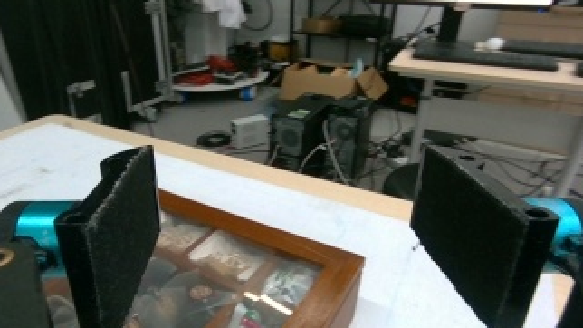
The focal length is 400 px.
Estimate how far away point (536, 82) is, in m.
1.11
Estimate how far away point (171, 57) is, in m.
2.94
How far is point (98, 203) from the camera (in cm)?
8.2
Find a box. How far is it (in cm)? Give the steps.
Position in the image: (310, 77)
Edge pixels: (283, 79), (382, 79)
Size in pixels = 382 − 283 = 99 px
Physical size ≈ 66.8 cm
Distance from the camera = focal length × physical size ÷ size in pixels = 400 × 66.8 ÷ 99 = 269.9 cm
